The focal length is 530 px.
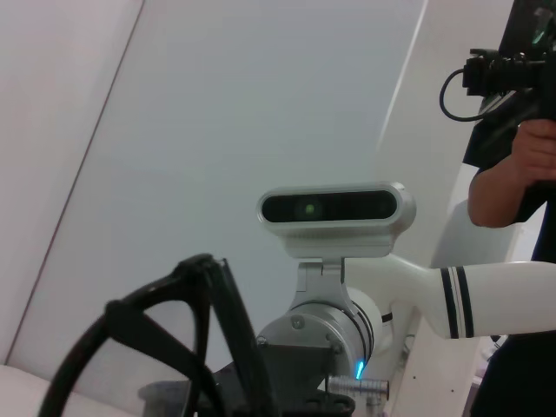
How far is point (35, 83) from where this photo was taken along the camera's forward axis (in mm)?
584

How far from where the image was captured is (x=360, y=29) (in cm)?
73.3

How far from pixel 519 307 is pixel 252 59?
0.472 m

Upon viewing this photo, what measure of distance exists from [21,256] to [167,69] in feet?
1.041

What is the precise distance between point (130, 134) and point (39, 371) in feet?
1.139

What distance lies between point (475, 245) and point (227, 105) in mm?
1746

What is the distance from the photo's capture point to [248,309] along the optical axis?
715 mm

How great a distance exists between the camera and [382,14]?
28.78 inches

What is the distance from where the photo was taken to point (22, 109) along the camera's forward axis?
57.6cm

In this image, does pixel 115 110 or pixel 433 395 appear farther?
pixel 433 395

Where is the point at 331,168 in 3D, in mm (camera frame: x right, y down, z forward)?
(81, -59, 724)

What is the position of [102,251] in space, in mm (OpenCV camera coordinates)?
(-234, 56, 734)

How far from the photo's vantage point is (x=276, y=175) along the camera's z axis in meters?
0.727

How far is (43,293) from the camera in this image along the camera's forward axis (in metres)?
0.735

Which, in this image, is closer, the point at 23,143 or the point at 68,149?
the point at 23,143

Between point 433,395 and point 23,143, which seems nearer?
point 23,143

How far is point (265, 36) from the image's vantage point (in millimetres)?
743
